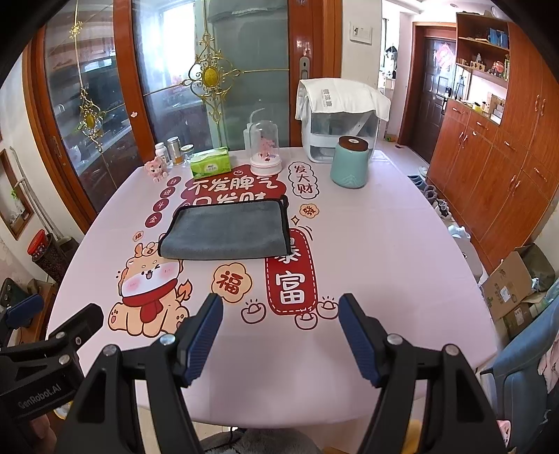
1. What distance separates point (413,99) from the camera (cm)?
217.3 cm or so.
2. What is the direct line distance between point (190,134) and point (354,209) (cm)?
They're about 72.4 cm apart.
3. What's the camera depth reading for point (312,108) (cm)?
Around 53.4 cm.
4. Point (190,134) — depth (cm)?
That's 77.8 cm.
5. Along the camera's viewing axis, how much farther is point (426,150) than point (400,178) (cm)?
Close to 169.3 cm.
